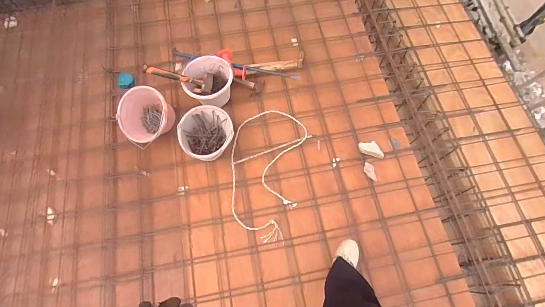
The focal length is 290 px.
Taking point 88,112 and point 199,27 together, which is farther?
point 199,27

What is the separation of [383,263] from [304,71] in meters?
1.061

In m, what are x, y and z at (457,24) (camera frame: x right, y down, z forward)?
(1.231, -0.857, 1.960)

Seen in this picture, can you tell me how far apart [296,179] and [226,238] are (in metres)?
0.423

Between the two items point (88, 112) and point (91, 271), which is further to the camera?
point (88, 112)

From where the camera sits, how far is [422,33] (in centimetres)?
188.2

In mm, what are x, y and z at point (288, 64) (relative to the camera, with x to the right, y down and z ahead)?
(92, -499, 1646)

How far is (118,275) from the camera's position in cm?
122.9

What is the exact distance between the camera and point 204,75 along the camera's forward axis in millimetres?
1491

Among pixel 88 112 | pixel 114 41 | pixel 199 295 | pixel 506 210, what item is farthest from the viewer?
pixel 114 41

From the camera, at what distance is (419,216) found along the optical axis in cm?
136.5

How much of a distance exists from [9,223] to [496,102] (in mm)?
2535

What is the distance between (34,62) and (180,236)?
138.3cm

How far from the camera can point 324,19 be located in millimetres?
1886

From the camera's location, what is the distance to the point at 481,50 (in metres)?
1.874

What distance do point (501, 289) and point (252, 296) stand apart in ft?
3.645

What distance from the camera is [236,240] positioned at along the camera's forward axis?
1299 millimetres

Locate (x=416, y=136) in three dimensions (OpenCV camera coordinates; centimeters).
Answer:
(78.2, -9.3, 159.6)

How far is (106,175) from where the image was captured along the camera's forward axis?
1408mm

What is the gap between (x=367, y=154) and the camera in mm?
1443

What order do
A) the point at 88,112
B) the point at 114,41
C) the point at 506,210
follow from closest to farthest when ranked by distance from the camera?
the point at 506,210 → the point at 88,112 → the point at 114,41

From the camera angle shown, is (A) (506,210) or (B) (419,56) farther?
(B) (419,56)

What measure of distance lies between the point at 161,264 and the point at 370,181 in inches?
39.90
